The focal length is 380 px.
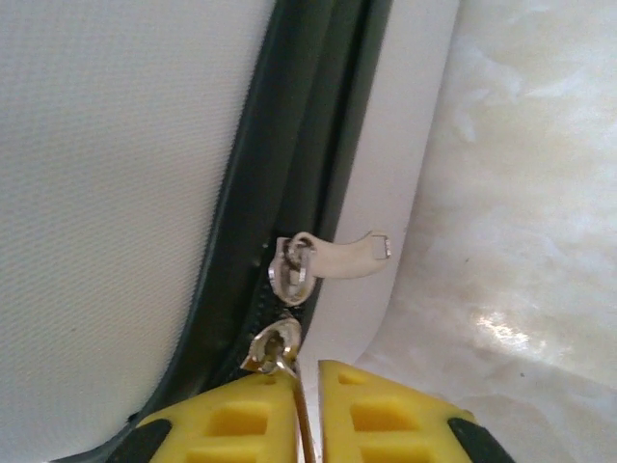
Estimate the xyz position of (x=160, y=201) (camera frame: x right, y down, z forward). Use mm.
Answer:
(-27, -6, 68)

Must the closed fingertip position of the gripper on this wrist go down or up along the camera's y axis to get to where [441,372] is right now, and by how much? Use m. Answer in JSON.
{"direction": "down", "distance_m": 0.023}

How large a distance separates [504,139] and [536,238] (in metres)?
0.046

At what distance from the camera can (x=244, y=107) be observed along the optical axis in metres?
0.078

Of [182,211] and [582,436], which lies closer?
[182,211]

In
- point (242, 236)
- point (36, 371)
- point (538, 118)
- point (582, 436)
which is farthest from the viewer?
point (538, 118)

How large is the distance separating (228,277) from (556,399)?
0.131m

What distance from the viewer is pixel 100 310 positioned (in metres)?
0.064

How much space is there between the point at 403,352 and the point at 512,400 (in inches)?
1.79

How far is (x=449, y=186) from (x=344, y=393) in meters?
0.128

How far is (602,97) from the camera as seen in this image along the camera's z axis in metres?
0.147

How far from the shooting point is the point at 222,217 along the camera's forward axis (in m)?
0.079

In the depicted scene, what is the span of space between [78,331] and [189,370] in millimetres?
24

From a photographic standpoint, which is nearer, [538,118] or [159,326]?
[159,326]

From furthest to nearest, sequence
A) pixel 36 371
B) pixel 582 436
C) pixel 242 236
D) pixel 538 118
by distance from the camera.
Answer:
pixel 538 118 → pixel 582 436 → pixel 242 236 → pixel 36 371

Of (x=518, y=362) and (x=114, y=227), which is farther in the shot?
(x=518, y=362)

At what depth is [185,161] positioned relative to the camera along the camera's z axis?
2.77 inches

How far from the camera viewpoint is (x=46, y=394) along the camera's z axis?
0.063 m

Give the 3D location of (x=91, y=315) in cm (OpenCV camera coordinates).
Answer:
(-3.7, 1.3, 6.3)

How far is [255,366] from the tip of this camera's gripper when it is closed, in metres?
0.019

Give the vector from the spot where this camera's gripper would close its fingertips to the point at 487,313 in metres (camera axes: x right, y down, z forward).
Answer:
(0.073, -0.004, 0.061)

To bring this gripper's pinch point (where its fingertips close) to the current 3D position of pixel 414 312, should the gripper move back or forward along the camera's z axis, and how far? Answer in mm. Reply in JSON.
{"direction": "forward", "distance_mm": 78}

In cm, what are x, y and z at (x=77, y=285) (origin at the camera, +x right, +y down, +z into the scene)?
(-3.7, 0.8, 6.1)

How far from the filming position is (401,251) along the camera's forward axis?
17.7 cm

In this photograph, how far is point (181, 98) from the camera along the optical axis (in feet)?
0.220

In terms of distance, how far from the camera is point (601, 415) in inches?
5.08
